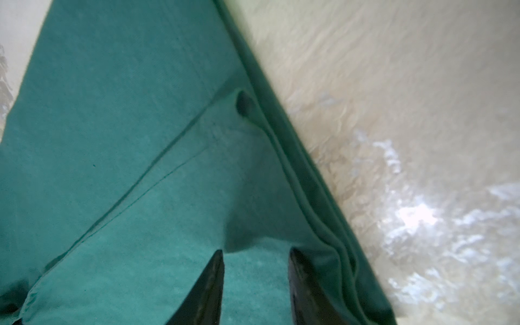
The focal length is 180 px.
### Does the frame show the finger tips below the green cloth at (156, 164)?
Yes

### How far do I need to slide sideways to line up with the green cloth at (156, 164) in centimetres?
Left 5.4 cm

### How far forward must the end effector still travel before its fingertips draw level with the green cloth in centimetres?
~2.7 cm

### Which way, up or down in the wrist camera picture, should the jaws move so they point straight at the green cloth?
Up

